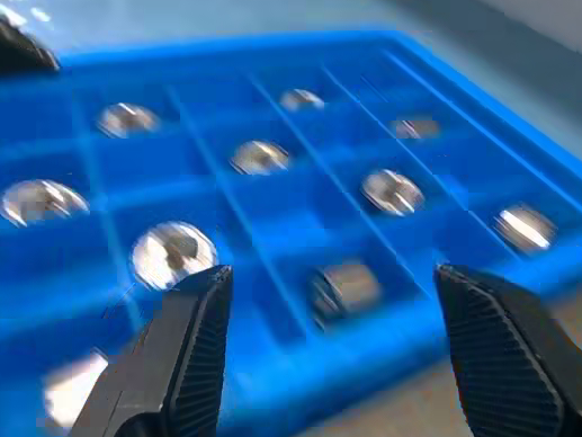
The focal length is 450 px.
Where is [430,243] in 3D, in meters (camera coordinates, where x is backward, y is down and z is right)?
(-0.246, 0.014, 0.077)

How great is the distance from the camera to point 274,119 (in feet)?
0.932

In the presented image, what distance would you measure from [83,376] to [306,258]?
0.338 feet

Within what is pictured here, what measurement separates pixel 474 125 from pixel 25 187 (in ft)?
0.870

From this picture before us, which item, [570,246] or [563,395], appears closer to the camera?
[563,395]

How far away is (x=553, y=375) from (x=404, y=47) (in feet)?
1.058

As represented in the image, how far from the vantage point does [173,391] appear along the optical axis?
0.064 meters

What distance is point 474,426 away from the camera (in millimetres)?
84

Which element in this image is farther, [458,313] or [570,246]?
[570,246]

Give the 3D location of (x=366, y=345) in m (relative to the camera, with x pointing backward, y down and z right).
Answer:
(-0.151, 0.043, 0.026)

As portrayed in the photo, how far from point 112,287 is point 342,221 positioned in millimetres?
123

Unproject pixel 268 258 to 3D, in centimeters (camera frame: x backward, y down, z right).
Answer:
(-19.8, 1.8, -1.0)

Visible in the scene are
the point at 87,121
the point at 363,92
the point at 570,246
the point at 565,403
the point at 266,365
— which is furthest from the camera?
the point at 363,92

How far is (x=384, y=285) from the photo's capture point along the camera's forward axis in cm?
20.6

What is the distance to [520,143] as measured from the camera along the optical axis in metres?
0.271

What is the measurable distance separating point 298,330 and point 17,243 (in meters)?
0.129

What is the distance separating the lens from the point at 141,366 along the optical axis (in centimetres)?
6.7

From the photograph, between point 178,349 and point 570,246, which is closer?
point 178,349

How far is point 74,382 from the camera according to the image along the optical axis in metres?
0.158

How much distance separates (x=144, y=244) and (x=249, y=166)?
82 mm

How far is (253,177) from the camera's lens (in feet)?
0.778

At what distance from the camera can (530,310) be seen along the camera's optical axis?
0.077 metres

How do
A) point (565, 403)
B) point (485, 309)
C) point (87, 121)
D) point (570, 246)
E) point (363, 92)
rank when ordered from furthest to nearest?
point (363, 92) → point (87, 121) → point (570, 246) → point (485, 309) → point (565, 403)
